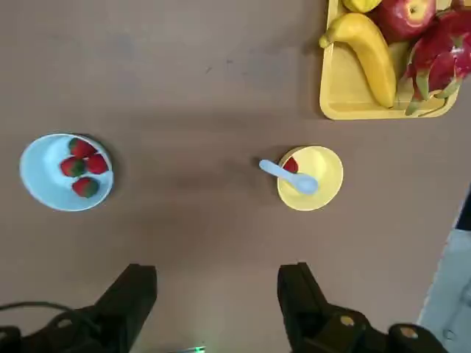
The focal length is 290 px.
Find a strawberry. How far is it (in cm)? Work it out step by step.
Pixel: (85, 187)
Endpoints: (78, 195), (93, 179)
Size in pixels = √((93 − 78)² + (195 − 179)²) = 22 px
Physical size ≈ 3.2 cm
Depth = focal length × physical size ÷ size in pixels = 290 × 3.2 ÷ 22 = 42.2 cm
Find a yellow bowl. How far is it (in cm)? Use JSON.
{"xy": [318, 161], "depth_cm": 51.6}
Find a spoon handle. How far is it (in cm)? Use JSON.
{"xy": [266, 165], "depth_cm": 45.3}
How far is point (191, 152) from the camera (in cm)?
47.9
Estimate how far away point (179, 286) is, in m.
0.570
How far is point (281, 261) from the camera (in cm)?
59.6
